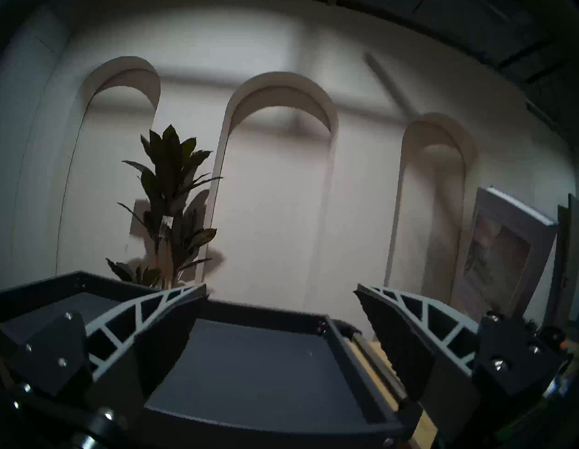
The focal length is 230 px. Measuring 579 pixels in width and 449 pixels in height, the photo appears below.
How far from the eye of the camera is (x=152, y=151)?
112.4cm

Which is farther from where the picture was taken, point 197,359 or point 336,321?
point 336,321

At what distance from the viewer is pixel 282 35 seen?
1.530m

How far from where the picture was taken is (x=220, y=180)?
5.440 ft

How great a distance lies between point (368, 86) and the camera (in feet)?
5.205

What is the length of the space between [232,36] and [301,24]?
1.793 feet

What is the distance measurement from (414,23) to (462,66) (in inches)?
23.57

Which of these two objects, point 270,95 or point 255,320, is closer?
point 255,320

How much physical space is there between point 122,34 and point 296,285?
8.292 ft

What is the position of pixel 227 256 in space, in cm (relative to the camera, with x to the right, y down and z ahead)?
(-46.0, 24.0, 165.7)

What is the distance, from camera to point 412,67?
1.634 m

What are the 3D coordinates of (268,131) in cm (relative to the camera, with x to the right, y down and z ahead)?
(-16.3, -71.6, 169.7)

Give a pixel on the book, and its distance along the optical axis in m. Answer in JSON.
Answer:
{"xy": [507, 251], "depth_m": 0.294}

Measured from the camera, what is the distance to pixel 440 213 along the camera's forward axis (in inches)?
71.95

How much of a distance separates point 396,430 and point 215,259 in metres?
1.592

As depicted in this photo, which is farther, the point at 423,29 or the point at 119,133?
the point at 423,29

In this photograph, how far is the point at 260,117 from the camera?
5.553ft

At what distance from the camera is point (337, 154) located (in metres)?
1.550
